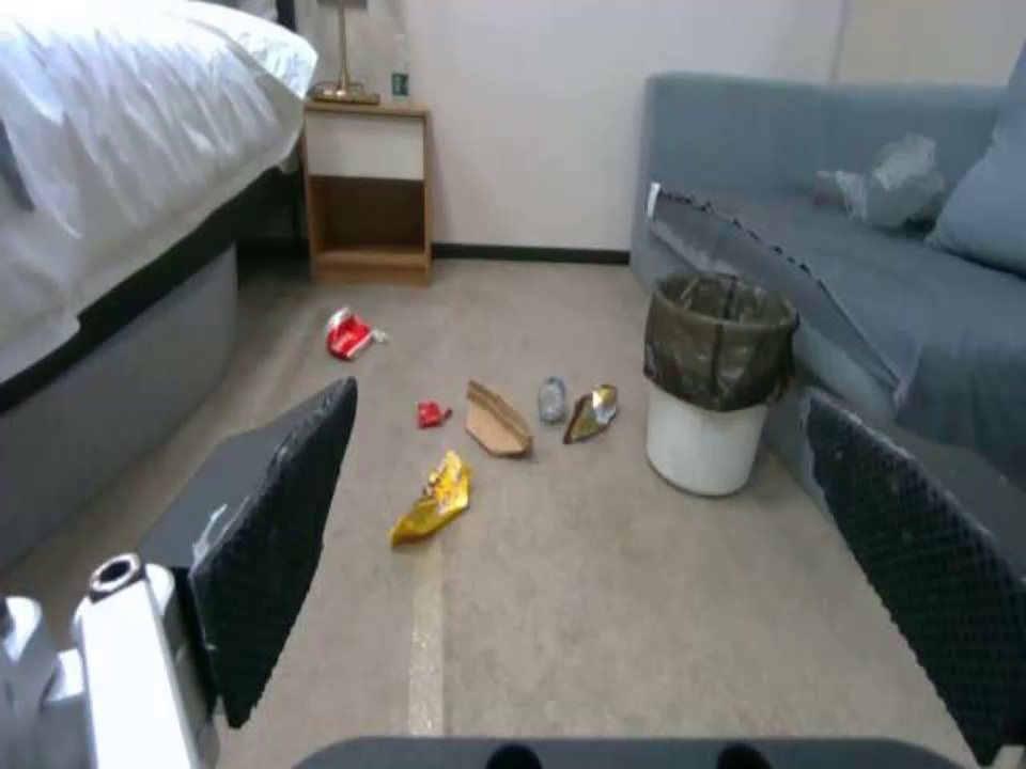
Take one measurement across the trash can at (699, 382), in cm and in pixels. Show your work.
Real span ~ 22.5 cm
Edges: (648, 378), (782, 391)
Apparent span = sqrt((782 - 648)**2 + (391 - 378)**2) = 135 px
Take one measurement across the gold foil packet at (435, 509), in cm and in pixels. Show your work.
Real span ~ 14.3 cm
Edges: (413, 541), (466, 466)
Apparent span = sqrt((466 - 413)**2 + (541 - 466)**2) = 92 px
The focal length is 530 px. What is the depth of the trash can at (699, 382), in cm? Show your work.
Distance from the camera = focal length * real span / apparent span = 530 * 22.5 / 135 = 88.3 cm
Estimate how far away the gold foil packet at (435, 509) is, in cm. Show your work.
Distance from the camera = focal length * real span / apparent span = 530 * 14.3 / 92 = 82.4 cm
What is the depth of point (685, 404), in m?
0.916
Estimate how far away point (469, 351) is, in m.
1.394
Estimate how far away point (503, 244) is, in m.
2.125
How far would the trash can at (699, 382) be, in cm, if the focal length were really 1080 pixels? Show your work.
Distance from the camera = focal length * real span / apparent span = 1080 * 22.5 / 135 = 180.0 cm
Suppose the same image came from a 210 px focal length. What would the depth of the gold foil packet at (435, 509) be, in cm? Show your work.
Distance from the camera = focal length * real span / apparent span = 210 * 14.3 / 92 = 32.6 cm
